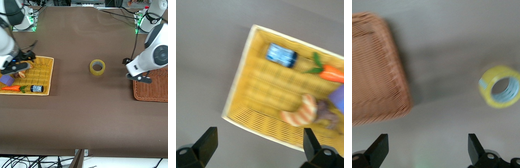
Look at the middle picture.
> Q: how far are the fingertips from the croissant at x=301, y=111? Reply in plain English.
Measured from the fingertips, the croissant at x=301, y=111 is 29.8 centimeters away.
